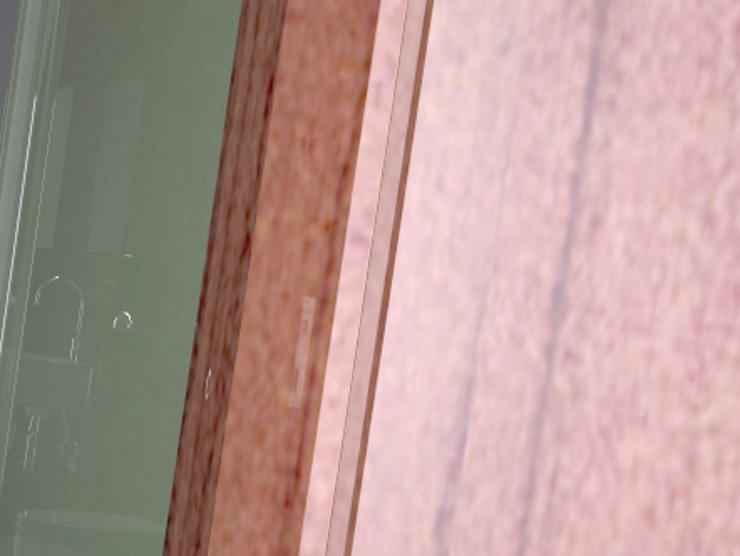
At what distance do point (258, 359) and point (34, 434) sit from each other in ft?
2.61

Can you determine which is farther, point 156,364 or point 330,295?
point 156,364

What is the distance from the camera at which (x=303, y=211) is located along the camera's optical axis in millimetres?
1146

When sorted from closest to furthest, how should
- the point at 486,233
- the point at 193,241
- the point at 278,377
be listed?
the point at 486,233
the point at 278,377
the point at 193,241

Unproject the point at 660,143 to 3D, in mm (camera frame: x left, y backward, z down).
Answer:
(-197, -1009, -91)

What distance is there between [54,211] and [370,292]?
2.90ft

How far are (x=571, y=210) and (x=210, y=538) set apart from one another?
384mm

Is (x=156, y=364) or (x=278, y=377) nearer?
(x=278, y=377)

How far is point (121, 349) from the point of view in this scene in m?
1.69

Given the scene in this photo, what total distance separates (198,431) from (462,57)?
0.38 meters

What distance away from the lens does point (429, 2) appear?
112cm

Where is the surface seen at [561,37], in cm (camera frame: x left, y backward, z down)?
(-14, -106, -17)

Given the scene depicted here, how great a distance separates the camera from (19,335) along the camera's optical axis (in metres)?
1.95

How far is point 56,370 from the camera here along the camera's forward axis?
1.83 metres

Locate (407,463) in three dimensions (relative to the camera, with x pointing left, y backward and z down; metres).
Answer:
(-0.03, -1.08, 0.14)

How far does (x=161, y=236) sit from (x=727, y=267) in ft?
2.67

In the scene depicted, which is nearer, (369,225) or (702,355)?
(702,355)

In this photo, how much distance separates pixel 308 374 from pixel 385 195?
0.15 meters

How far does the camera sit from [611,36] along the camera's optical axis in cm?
104

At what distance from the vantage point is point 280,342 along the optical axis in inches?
45.0

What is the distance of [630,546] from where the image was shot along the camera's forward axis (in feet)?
3.23

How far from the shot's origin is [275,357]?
3.75 feet

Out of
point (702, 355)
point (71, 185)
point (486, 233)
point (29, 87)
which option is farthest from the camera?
point (29, 87)
